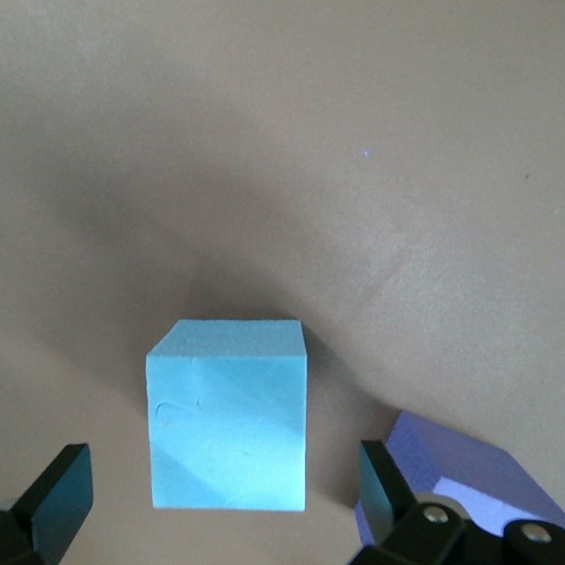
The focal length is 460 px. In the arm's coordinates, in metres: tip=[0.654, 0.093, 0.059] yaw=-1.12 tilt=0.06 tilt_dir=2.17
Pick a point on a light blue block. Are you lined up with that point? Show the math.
Light blue block: pixel (228, 412)
Going straight down, the gripper lands at: (228, 440)
Offset right in the picture ≈ 0.000 m
Offset up in the picture ≈ 0.011 m
Picture right, in the arm's axes = (cos(yaw), sin(yaw)) = (cos(-1.12), sin(-1.12)) = (0.436, -0.900)
Picture up, in the arm's axes = (-sin(yaw), cos(yaw)) = (0.900, 0.436)
Move = offset right · picture right + offset up · picture up = 0.000 · (0.436, -0.900) + 0.011 · (0.900, 0.436) = (0.010, 0.005) m
New position = tip + move = (0.654, 0.093) + (0.010, 0.005) = (0.664, 0.098) m
Distance to move = √(0.010² + 0.005²) = 0.011 m
Lined up (within 0.02 m)? 0.011 < 0.02, so yes
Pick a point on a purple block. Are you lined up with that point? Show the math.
Purple block: pixel (477, 483)
Going straight down, the gripper lands at: (228, 440)
Offset right in the picture ≈ 0.096 m
Offset up in the picture ≈ -0.021 m
Picture right, in the arm's axes = (cos(yaw), sin(yaw)) = (cos(-1.12), sin(-1.12)) = (0.436, -0.900)
Picture up, in the arm's axes = (-sin(yaw), cos(yaw)) = (0.900, 0.436)
Move = offset right · picture right + offset up · picture up = 0.096 · (0.436, -0.900) + (-0.021) · (0.900, 0.436) = (0.023, -0.096) m
New position = tip + move = (0.654, 0.093) + (0.023, -0.096) = (0.677, -0.003) m
Distance to move = √(0.023² + (-0.096)²) = 0.099 m
Lined up (within 0.02 m)? 0.099 ≥ 0.02, so no
